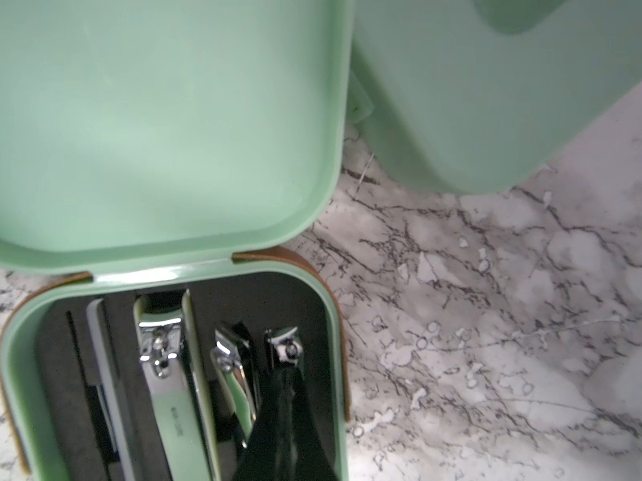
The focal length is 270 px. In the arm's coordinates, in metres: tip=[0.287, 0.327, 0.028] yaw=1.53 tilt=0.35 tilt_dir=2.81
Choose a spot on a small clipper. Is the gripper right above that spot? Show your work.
Small clipper: pixel (281, 343)
Going straight down, the gripper lands at: (283, 358)
Gap right in the image ~ -0.003 m
Gap up in the image ~ 0.015 m
Image right, in the arm's axes = (cos(yaw), sin(yaw)) = (cos(1.53), sin(1.53)) = (0.041, 0.999)
Image up, in the arm's axes = (-sin(yaw), cos(yaw)) = (-0.999, 0.041)
Move = gap right * image right + gap up * image up = -0.003 * (0.041, 0.999) + 0.015 * (-0.999, 0.041) = (-0.015, -0.002) m
Goal = tip + move = (0.287, 0.327) + (-0.015, -0.002) = (0.272, 0.325) m
Length of the move = sqrt((-0.015)**2 + (-0.002)**2) = 0.015 m
Lined up (within 0.02 m)? 0.015 < 0.02, so yes
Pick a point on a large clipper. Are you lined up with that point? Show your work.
Large clipper: pixel (169, 383)
Going straight down, the gripper lands at: (283, 358)
Gap right in the image ~ -0.041 m
Gap up in the image ~ 0.002 m
Image right, in the arm's axes = (cos(yaw), sin(yaw)) = (cos(1.53), sin(1.53)) = (0.041, 0.999)
Image up, in the arm's axes = (-sin(yaw), cos(yaw)) = (-0.999, 0.041)
Move = gap right * image right + gap up * image up = -0.041 * (0.041, 0.999) + 0.002 * (-0.999, 0.041) = (-0.004, -0.041) m
Goal = tip + move = (0.287, 0.327) + (-0.004, -0.041) = (0.283, 0.286) m
Length of the move = sqrt((-0.004)**2 + (-0.041)**2) = 0.041 m
Lined up (within 0.02 m)? 0.041 >= 0.02, so no
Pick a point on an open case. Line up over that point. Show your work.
Open case: pixel (9, 375)
Going straight down, the gripper lands at: (283, 358)
Gap right in the image ~ -0.086 m
Gap up in the image ~ 0.012 m (as if seen from straight overhead; perspective puts the point's pixel below the landing spot)
Image right, in the arm's axes = (cos(yaw), sin(yaw)) = (cos(1.53), sin(1.53)) = (0.041, 0.999)
Image up, in the arm's axes = (-sin(yaw), cos(yaw)) = (-0.999, 0.041)
Move = gap right * image right + gap up * image up = -0.086 * (0.041, 0.999) + 0.012 * (-0.999, 0.041) = (-0.016, -0.085) m
Goal = tip + move = (0.287, 0.327) + (-0.016, -0.085) = (0.271, 0.242) m
Length of the move = sqrt((-0.016)**2 + (-0.085)**2) = 0.086 m
Lined up to begin with (within 0.02 m)? 0.086 >= 0.02, so no
